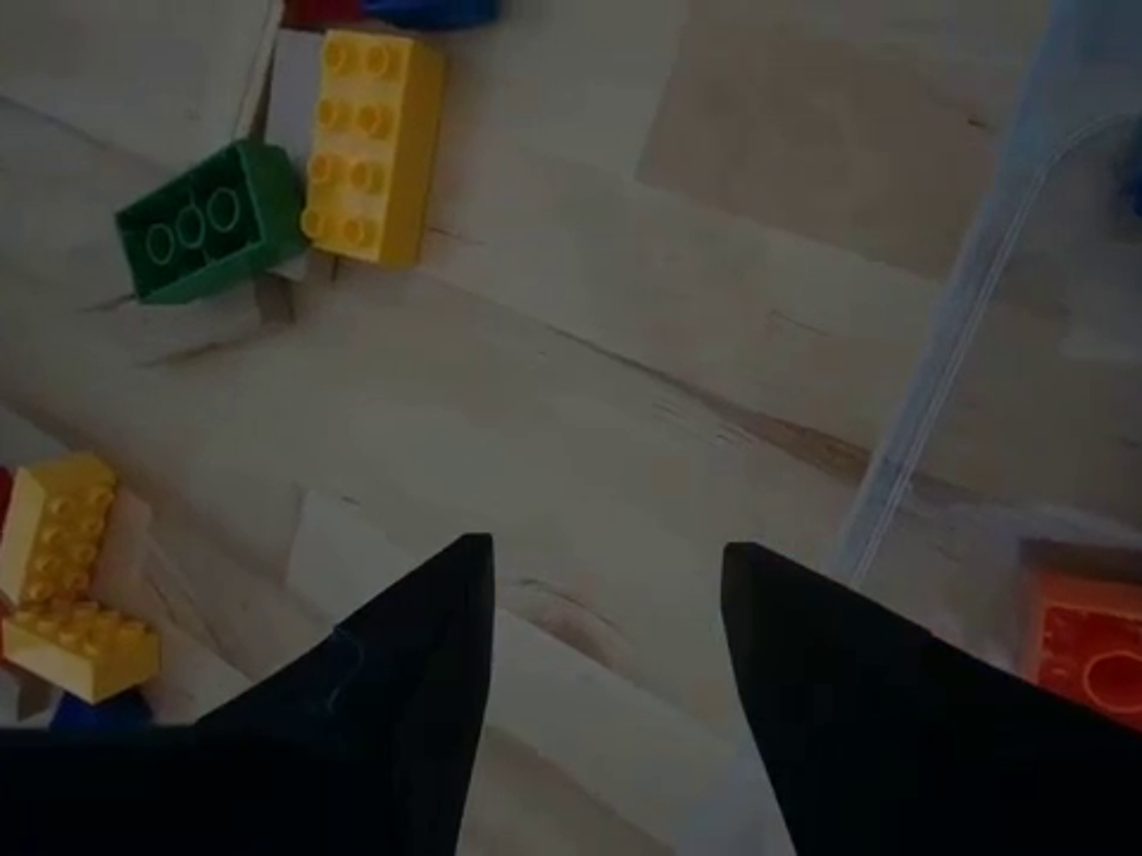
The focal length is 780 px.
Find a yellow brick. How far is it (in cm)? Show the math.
Pixel: (381, 70)
Edge pixels: (316, 141), (434, 155)
Size in the image = √((434 - 316)² + (155 - 141)²) = 119 px
True size ≈ 3.6 cm
Depth = focal length × true size / size in the image = 780 × 3.6 / 119 = 23.6 cm
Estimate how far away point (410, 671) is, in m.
0.066
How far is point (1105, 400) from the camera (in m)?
0.171
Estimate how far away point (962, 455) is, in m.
0.186
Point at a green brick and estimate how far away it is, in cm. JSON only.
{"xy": [212, 227], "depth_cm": 24.2}
